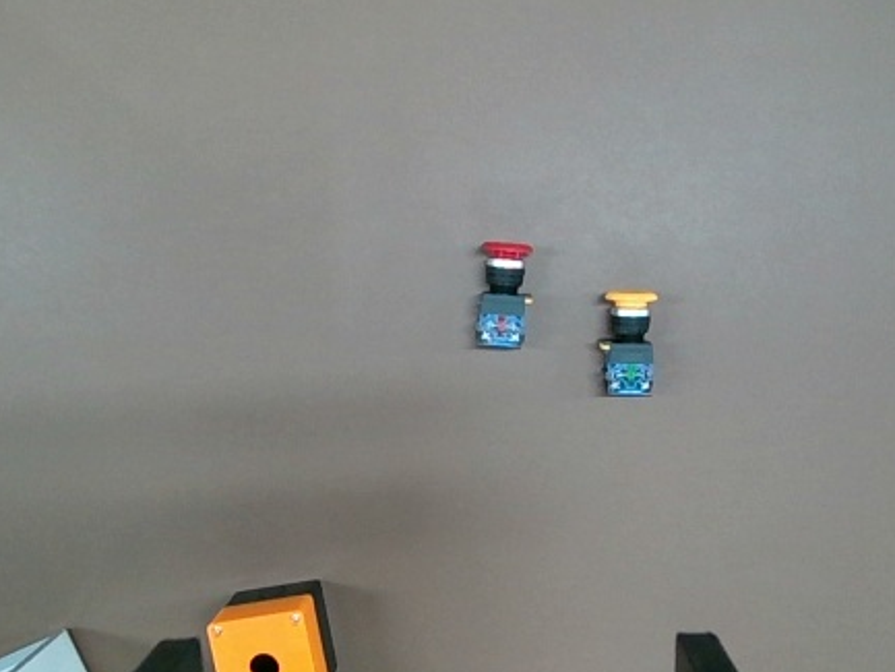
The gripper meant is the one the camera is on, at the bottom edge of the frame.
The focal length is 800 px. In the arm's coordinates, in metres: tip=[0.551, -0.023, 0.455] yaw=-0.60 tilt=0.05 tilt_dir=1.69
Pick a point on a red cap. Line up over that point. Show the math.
Red cap: pixel (499, 251)
Where the gripper would land: (493, 389)
Error right in the picture: about 0.006 m
Error up in the picture: about 0.105 m
Picture right, in the arm's axes = (cos(yaw), sin(yaw)) = (cos(-0.60), sin(-0.60)) = (0.825, -0.565)
Picture up, in the arm's axes = (-sin(yaw), cos(yaw)) = (0.565, 0.825)
Move = error right * picture right + error up * picture up = 0.006 * (0.825, -0.565) + 0.105 * (0.565, 0.825) = (0.064, 0.083) m
Goal = tip + move = (0.551, -0.023) + (0.064, 0.083) = (0.615, 0.060) m
Distance to move = sqrt(0.064^2 + 0.083^2) = 0.105 m
Lined up already (within 0.02 m)? 0.105 >= 0.02, so no
